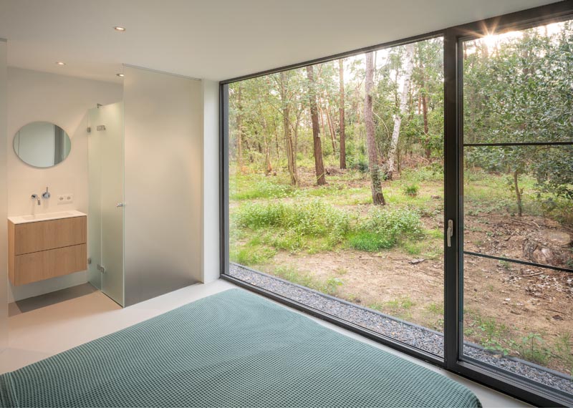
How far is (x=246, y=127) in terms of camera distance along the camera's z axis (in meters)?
4.36

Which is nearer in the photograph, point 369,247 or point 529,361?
point 529,361

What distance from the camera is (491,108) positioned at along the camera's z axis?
7.35 ft

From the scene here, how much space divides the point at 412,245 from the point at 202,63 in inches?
109

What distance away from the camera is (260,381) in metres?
1.51

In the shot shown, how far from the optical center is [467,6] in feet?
6.56

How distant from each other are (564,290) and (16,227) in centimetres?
443

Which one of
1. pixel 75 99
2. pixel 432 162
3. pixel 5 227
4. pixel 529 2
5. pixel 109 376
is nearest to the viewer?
pixel 109 376

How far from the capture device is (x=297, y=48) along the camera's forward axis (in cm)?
281

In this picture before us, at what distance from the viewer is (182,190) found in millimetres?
3914

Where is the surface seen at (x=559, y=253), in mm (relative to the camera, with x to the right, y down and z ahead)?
(1647, 296, 2062)

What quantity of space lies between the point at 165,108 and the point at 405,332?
10.8ft

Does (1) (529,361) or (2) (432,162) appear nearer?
(1) (529,361)

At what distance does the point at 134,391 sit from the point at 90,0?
6.76 feet

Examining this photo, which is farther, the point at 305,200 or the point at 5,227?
the point at 305,200

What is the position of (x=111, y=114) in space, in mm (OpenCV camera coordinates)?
(-1835, -935, 3578)

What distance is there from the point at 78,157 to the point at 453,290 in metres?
4.11

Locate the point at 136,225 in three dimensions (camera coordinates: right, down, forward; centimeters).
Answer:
(-156, 23, 354)

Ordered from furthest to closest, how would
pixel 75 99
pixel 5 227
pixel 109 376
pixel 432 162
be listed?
pixel 75 99, pixel 432 162, pixel 5 227, pixel 109 376

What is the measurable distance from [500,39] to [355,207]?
2108 millimetres

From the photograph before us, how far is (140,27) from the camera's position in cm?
234

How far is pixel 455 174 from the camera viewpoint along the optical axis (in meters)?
2.36

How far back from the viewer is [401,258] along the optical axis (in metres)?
3.58
